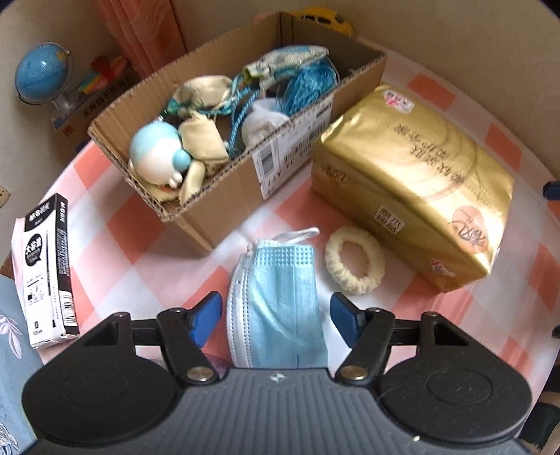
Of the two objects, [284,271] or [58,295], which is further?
[58,295]

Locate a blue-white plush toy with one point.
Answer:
(158,154)

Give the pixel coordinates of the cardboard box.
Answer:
(224, 196)

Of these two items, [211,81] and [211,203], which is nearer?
[211,203]

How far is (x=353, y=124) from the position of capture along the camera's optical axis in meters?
0.148

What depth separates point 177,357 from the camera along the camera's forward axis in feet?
0.219

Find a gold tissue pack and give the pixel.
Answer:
[413, 179]

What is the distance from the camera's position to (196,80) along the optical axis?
0.174 meters

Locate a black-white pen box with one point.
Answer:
(46, 270)

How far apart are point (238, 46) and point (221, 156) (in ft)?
0.433

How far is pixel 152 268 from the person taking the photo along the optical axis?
0.625ft

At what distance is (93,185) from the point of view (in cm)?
22.3

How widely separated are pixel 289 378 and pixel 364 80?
20.7 centimetres

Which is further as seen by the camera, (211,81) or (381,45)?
(381,45)

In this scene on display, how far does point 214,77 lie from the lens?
0.179 m

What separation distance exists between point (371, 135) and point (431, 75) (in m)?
0.240

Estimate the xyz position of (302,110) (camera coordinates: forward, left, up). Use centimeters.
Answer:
(14.7, -1.6, 7.7)

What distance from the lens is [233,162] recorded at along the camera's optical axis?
0.438 feet

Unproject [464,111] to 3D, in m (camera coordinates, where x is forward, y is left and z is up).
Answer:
(0.229, -0.228, 0.150)

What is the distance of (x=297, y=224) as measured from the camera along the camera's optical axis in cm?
19.2

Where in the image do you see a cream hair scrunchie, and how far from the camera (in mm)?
(354, 259), 175 mm

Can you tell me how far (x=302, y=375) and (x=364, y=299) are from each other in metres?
0.123
